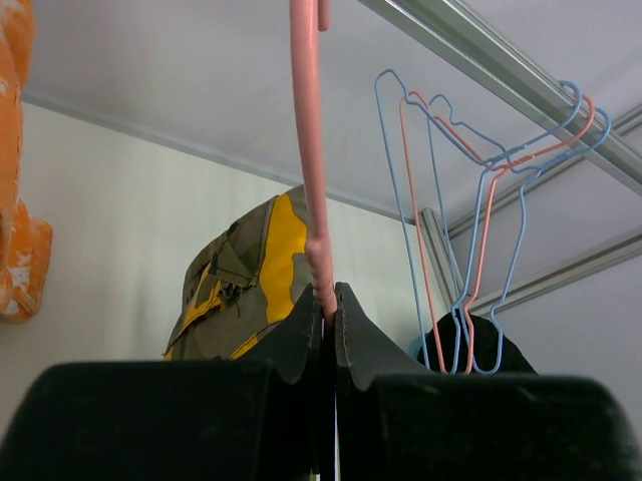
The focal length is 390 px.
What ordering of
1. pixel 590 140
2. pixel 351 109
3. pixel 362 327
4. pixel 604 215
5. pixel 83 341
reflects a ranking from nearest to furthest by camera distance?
pixel 362 327
pixel 590 140
pixel 83 341
pixel 351 109
pixel 604 215

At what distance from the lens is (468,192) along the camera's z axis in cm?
100.6

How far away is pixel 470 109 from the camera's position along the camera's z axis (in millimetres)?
754

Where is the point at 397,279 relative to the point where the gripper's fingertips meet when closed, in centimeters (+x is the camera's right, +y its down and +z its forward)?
(16.1, 6.7, 74.0)

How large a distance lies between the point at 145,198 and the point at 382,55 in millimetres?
442

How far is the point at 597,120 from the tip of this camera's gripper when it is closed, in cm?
36.6

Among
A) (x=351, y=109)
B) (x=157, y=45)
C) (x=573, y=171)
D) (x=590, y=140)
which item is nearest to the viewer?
(x=590, y=140)

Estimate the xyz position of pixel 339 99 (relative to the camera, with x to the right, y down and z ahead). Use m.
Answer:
(0.023, -0.250, 0.692)

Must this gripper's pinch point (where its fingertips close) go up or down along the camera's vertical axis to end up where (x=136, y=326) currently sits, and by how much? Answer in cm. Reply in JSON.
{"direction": "down", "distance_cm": 9.4}

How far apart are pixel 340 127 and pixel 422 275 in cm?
41.9

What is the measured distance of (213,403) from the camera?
0.03 meters

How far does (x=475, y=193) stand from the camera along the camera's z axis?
101.5 cm

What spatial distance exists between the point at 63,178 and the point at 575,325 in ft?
3.30

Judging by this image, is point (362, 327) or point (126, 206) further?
point (126, 206)

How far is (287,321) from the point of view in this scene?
0.10 metres

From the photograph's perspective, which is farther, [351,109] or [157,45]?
[351,109]

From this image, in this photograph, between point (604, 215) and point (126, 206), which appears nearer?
point (126, 206)

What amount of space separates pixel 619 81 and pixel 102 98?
91.5cm

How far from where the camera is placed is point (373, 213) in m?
0.96

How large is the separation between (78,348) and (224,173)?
390mm

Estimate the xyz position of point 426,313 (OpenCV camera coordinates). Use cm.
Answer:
(22.9, 16.4, 89.4)

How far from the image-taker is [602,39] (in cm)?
63.8

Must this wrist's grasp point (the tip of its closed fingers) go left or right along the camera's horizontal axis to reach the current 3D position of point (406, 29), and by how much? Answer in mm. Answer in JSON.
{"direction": "right", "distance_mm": 52}

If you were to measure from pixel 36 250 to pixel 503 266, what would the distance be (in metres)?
0.97

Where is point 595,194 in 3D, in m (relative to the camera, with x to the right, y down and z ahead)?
(0.595, -0.102, 0.858)

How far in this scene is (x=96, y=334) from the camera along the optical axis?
48.5 cm

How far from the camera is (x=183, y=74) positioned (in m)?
0.61
